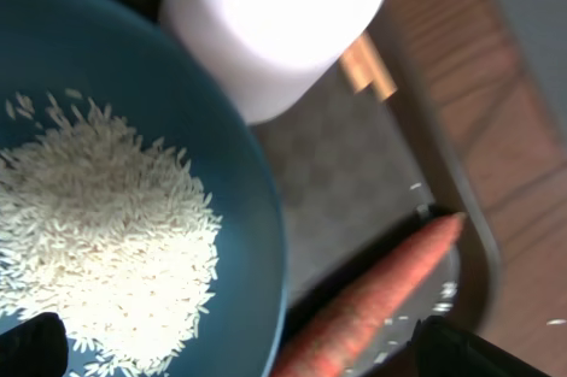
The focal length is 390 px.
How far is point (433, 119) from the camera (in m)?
0.186
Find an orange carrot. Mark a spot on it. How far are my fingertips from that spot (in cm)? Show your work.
Where the fingertips would meet: at (236, 337), depth ≈ 9.5 cm
Orange carrot: at (322, 352), depth ≈ 17.3 cm
Forward = object depth − fingertip depth = 17.3 − 9.5 = 7.8 cm
Right of the fingertips ≈ 3.7 cm
Down from the fingertips ≈ 3.4 cm
Distance = √(forward² + right² + down²) = √(7.8² + 3.7² + 3.4²) = 9.3 cm
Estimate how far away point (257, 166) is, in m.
0.137
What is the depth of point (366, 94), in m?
0.193
